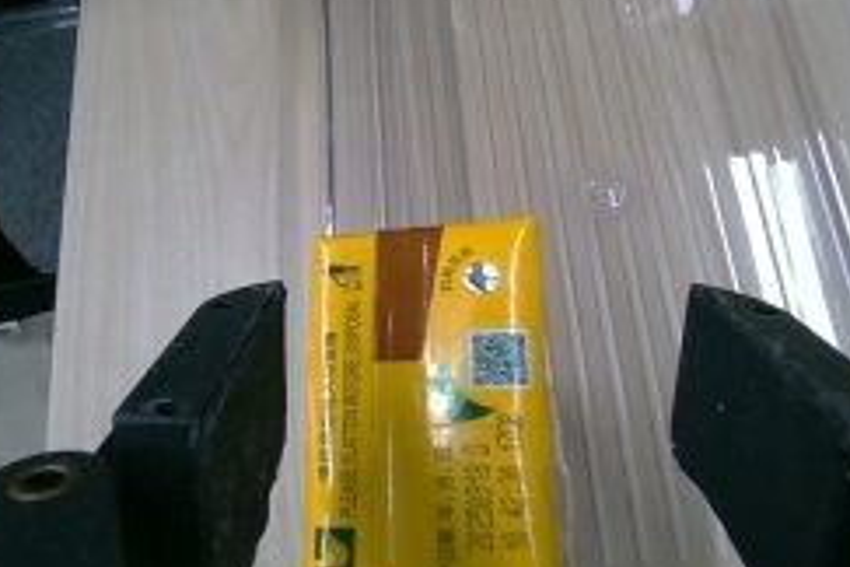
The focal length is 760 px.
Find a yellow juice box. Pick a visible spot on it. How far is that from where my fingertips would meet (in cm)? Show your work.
Where the fingertips would meet: at (468, 338), depth ≈ 11.2 cm
Yellow juice box: at (431, 467), depth ≈ 11.6 cm
Forward = object depth - fingertip depth = 11.6 - 11.2 = 0.4 cm
Right of the fingertips ≈ -0.5 cm
Down from the fingertips ≈ 2.0 cm
Distance = sqrt(forward^2 + right^2 + down^2) = sqrt(0.4^2 + (-0.5)^2 + 2.0^2) = 2.1 cm
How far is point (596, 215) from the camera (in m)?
0.252
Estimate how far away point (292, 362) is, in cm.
24.8
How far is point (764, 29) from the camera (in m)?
0.270
